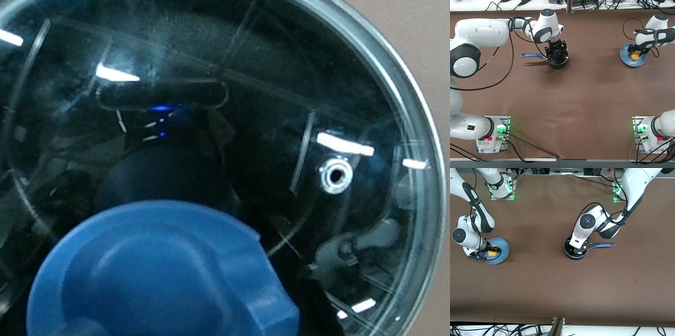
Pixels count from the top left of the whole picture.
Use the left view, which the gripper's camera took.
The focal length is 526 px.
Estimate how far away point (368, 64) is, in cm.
15.8
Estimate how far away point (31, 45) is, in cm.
15.1
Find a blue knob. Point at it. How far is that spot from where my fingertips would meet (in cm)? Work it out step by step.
Where the fingertips would meet: at (167, 295), depth: about 16.4 cm
Blue knob: at (162, 308), depth: about 11.6 cm
Forward = object depth - fingertip depth = 11.6 - 16.4 = -4.8 cm
Right of the fingertips: about 0.2 cm
Down from the fingertips: about -1.5 cm
Distance = sqrt(forward^2 + right^2 + down^2) = sqrt((-4.8)^2 + 0.2^2 + (-1.5)^2) = 5.0 cm
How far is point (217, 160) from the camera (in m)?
0.168
